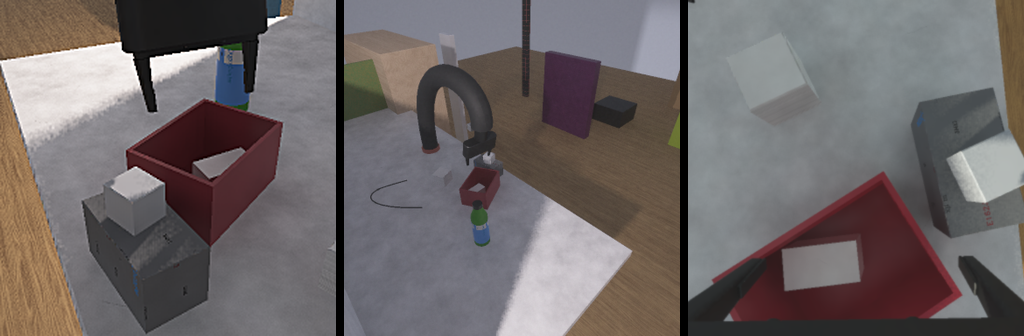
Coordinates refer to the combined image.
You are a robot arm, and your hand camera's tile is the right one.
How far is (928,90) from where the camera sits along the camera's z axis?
0.258 m

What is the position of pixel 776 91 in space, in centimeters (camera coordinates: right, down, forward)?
(-7.1, -7.1, 22.6)

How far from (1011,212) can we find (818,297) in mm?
203

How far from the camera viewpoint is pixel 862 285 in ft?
0.799

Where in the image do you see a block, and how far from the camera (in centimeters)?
(822,261), 21.4 centimeters

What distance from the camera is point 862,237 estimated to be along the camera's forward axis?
24.9 centimetres

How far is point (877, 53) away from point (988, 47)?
130 mm

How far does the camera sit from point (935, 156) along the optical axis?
0.184m

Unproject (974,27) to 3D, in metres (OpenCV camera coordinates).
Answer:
(0.140, -0.166, 0.259)

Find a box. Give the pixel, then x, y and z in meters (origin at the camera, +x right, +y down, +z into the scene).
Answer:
(948, 137), at (0.077, -0.025, 0.184)

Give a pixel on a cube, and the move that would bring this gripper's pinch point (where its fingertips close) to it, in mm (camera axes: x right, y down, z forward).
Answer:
(990,168), offset (85, -45, 30)

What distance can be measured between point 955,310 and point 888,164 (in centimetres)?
16.8

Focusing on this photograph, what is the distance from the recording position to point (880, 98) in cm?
26.5

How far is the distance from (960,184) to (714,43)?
1.040 feet

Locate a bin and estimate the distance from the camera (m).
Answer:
(886, 265), 0.242 m

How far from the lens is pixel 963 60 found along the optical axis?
257 millimetres

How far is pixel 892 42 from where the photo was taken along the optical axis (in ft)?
0.885

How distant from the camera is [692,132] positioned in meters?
0.289
